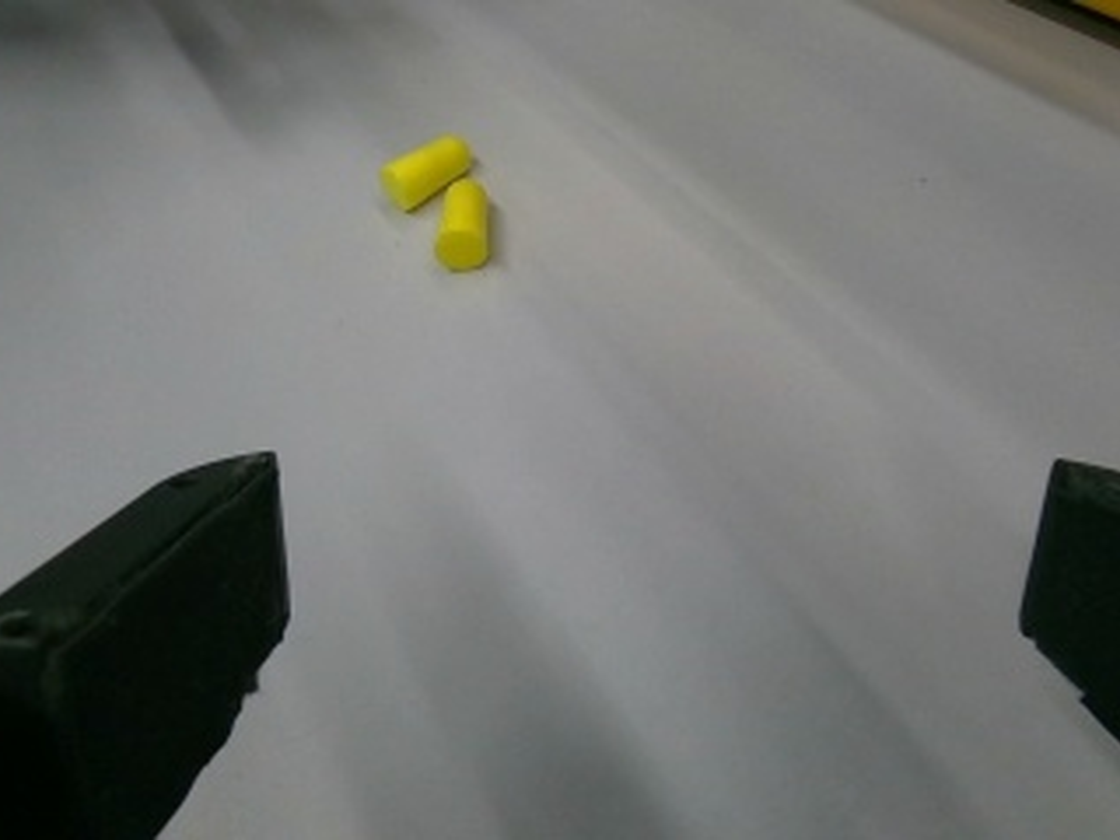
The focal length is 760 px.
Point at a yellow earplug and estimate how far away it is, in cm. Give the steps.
Location: (425, 169)
Opposite edges: (387, 195), (463, 144)
Apparent span = √((463 - 387)² + (195 - 144)²) = 92 px
Actual span ≈ 2.4 cm
Depth = focal length · actual span / apparent span = 760 · 2.4 / 92 = 19.8 cm
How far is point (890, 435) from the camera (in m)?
0.147
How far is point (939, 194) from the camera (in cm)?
18.3
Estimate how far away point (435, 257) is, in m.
0.190
